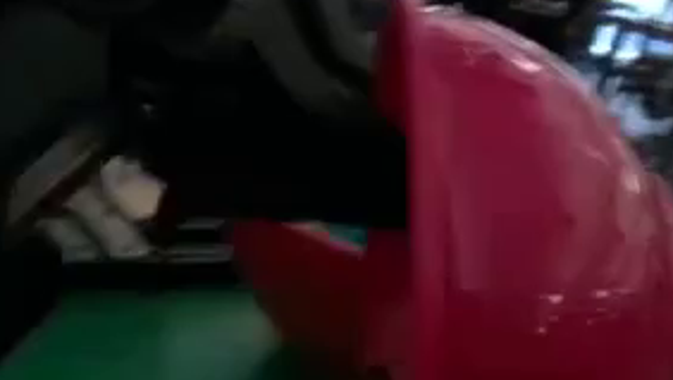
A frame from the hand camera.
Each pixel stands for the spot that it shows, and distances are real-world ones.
dist point (523,166) to point (292,311)? About 25.8 cm
How far off is point (428,206) from whoever took this picture? About 10.6 cm
Tell me: point (523,166) or point (70,53), which is nearer the camera? Point (523,166)
what is distance of point (3,123) to the camera About 12.7 cm
